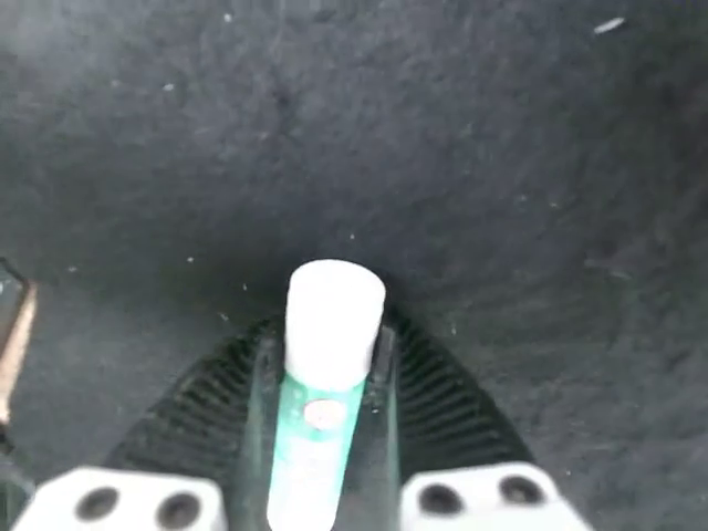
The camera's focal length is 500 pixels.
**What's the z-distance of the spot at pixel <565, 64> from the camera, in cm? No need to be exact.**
10 centimetres.

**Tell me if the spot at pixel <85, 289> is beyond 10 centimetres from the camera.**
Yes.

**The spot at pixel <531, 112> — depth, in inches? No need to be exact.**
4 inches.

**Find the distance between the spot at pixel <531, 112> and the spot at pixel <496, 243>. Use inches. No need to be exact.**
1 inch.

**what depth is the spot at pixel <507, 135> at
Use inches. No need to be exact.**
4 inches.

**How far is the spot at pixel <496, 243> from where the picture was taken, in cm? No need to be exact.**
11 centimetres.

